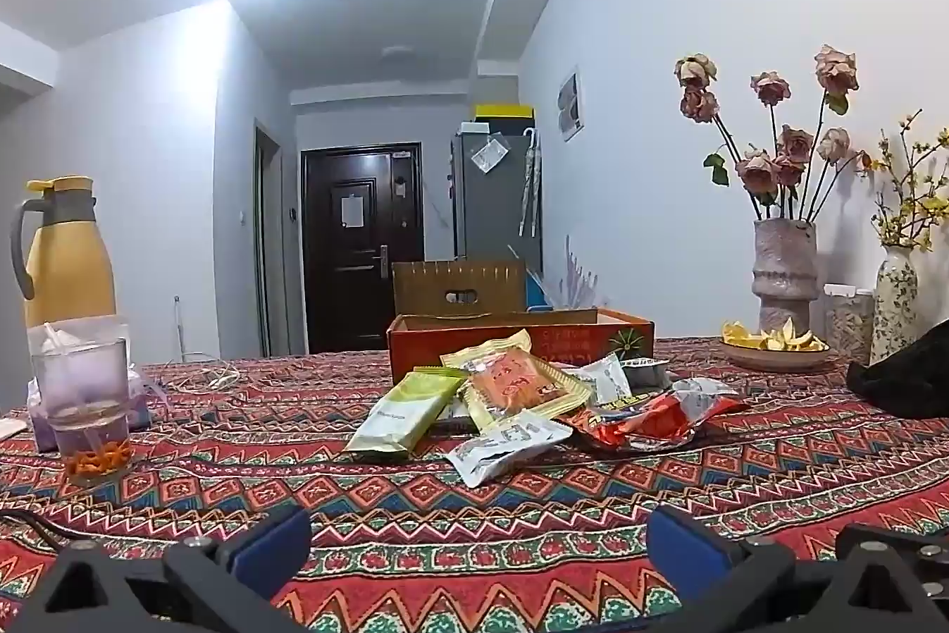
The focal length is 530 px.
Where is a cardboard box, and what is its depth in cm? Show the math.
Location: (580, 335)
Opposite edges: (389, 349), (654, 325)
Size in the image = sqrt((654 - 389)^2 + (349 - 325)^2) = 266 px
Actual size ≈ 31.6 cm
Distance from the camera = focal length * actual size / size in the image = 530 * 31.6 / 266 = 63.0 cm
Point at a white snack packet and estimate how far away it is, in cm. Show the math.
Location: (517, 438)
Opposite edges: (457, 471), (549, 420)
Size in the image = sqrt((549 - 457)^2 + (471 - 420)^2) = 105 px
Actual size ≈ 7.6 cm
Distance from the camera = focal length * actual size / size in the image = 530 * 7.6 / 105 = 38.4 cm
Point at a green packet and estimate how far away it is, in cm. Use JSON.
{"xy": [411, 405], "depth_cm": 42.7}
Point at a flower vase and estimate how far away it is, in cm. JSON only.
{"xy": [783, 243], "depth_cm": 78.7}
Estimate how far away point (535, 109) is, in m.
3.10
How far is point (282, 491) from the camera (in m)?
0.32
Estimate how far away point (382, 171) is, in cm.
463.0
